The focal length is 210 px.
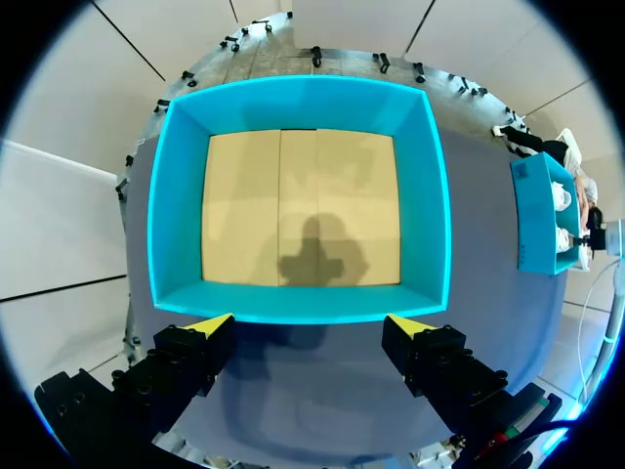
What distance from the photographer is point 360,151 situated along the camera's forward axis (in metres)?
0.34

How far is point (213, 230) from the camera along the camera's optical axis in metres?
0.34

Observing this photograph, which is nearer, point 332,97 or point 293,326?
point 332,97

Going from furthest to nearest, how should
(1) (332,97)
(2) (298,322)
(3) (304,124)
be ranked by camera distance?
(3) (304,124)
(1) (332,97)
(2) (298,322)

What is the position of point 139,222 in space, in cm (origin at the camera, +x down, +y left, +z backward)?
(-3.8, 38.3, -34.2)

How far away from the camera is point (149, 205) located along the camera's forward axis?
206 millimetres

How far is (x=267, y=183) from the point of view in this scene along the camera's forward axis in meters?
0.34

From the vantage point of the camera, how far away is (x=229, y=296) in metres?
0.27

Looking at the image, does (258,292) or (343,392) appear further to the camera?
(343,392)

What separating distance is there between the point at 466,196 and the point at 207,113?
52.4cm

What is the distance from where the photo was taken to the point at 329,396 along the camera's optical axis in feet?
1.13

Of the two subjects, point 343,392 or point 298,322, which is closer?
point 298,322

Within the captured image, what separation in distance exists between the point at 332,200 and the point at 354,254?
0.10 metres

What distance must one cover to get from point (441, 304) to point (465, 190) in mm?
292

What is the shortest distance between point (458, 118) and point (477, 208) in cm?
152.0

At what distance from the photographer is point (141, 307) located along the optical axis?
343 millimetres

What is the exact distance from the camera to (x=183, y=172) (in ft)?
0.88

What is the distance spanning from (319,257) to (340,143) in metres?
0.21

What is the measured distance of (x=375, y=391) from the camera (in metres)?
0.34

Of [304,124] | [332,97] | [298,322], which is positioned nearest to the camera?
[298,322]

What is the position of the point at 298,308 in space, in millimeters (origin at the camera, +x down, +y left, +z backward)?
(81, 15, -234)

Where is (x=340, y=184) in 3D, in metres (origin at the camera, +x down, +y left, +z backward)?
(-0.094, -0.050, -0.340)

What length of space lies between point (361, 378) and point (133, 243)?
22.80 inches
